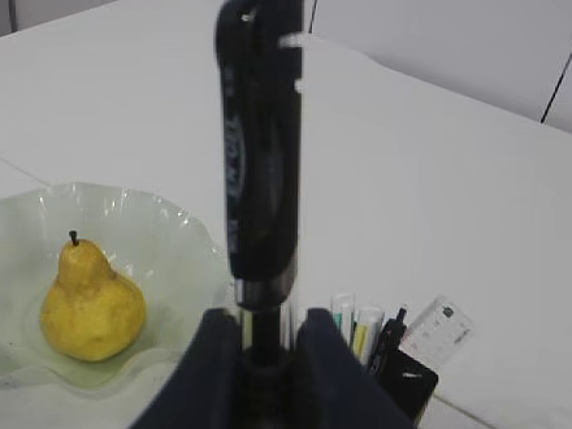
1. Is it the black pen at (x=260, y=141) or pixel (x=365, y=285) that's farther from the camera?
pixel (x=365, y=285)
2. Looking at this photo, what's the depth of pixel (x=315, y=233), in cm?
65.4 cm
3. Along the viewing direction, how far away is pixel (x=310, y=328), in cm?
10.6 cm
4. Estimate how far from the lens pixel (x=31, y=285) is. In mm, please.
531 mm
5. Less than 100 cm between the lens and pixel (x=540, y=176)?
yes
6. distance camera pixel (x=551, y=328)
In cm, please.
59.6 cm
